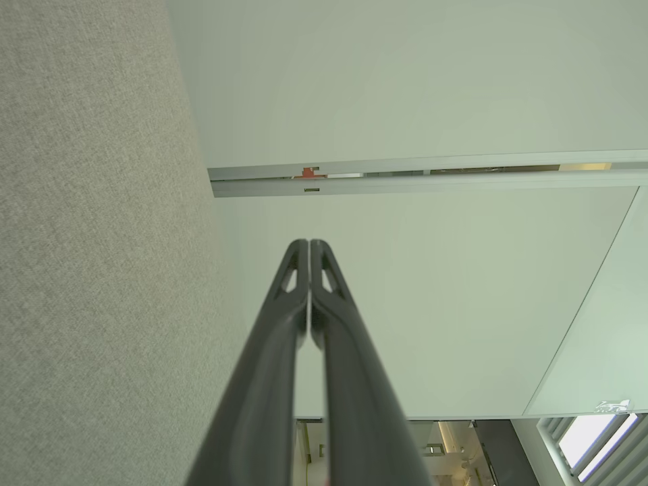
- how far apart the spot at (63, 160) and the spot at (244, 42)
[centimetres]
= 52.7
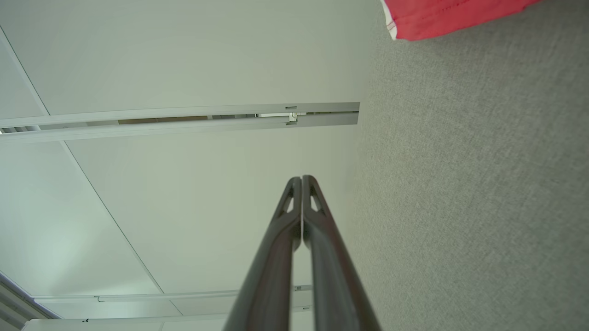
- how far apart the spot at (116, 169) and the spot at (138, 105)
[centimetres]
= 27.7
